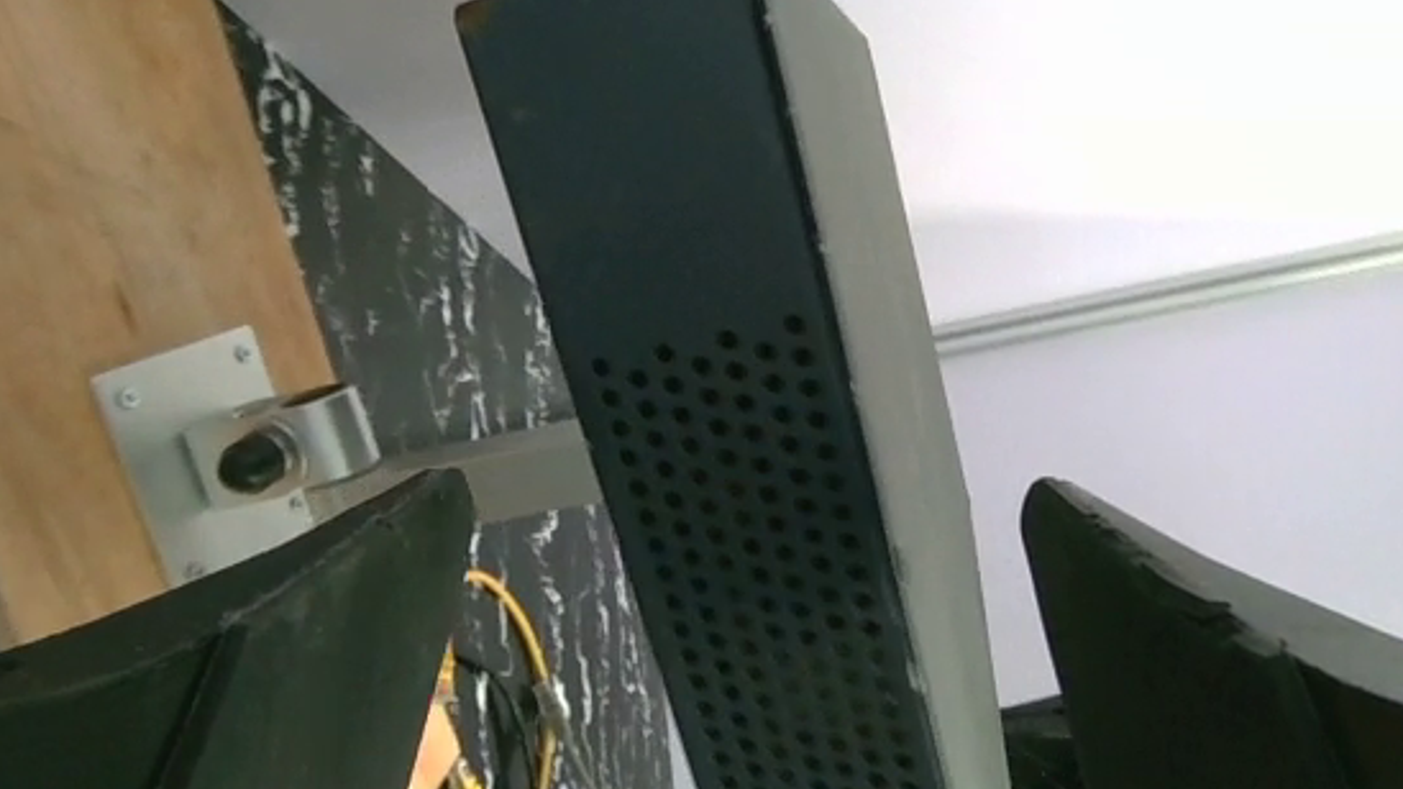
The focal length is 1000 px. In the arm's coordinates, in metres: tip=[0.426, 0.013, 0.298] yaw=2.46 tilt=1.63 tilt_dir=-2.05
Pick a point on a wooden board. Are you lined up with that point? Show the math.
Wooden board: pixel (108, 226)
Where the gripper would land, going straight down: (746, 505)
Offset right in the picture ≈ 0.012 m, after correcting for the viewing angle (in raw pixels, the point is left of the landing spot)
Offset up in the picture ≈ 0.243 m
Picture right, in the arm's axes = (cos(yaw), sin(yaw)) = (cos(2.46), sin(2.46)) = (-0.777, 0.630)
Picture up, in the arm's axes = (-sin(yaw), cos(yaw)) = (-0.630, -0.777)
Move = offset right * picture right + offset up * picture up = 0.012 * (-0.777, 0.630) + 0.243 * (-0.630, -0.777) = (-0.162, -0.181) m
New position = tip + move = (0.426, 0.013) + (-0.162, -0.181) = (0.264, -0.168) m
Length of the move = sqrt((-0.162)^2 + (-0.181)^2) = 0.243 m
Lined up (within 0.02 m)? 0.243 >= 0.02, so no
